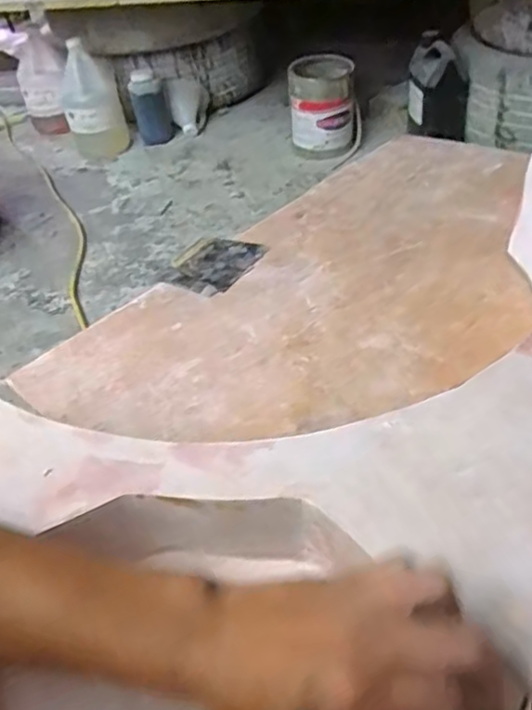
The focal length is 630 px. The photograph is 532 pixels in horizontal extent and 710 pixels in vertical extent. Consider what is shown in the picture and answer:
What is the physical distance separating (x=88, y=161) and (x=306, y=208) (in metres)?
1.08

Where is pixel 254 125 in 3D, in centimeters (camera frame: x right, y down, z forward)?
(-3.2, -67.1, 186.2)

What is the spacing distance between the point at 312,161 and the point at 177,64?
0.53m

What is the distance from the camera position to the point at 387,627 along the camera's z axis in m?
0.28

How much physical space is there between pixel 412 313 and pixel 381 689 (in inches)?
20.29

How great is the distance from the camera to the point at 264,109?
1.95 m

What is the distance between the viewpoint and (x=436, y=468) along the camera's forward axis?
40.1 centimetres

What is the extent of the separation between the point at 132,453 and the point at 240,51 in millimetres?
1787

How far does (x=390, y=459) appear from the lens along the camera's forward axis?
0.41 meters

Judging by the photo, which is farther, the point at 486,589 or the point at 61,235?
the point at 61,235

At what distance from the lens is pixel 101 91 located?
5.671 feet

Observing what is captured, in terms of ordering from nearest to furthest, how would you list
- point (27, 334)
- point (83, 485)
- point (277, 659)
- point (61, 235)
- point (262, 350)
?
point (277, 659) → point (83, 485) → point (262, 350) → point (27, 334) → point (61, 235)

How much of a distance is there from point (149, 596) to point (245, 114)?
73.06 inches

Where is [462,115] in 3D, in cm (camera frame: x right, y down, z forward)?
(47.5, -57.8, 152.5)

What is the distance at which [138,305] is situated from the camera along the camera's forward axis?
2.573 ft

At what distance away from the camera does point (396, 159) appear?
3.321 feet

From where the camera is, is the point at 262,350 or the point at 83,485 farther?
the point at 262,350

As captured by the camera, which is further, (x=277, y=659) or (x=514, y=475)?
(x=514, y=475)

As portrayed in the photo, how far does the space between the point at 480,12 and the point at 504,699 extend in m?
1.58

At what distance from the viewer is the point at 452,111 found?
1515 mm

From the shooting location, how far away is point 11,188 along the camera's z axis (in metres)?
1.75

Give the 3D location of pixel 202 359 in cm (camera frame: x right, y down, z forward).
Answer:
(-7.0, 0.5, 70.5)

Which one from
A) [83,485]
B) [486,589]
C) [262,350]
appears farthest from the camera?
[262,350]
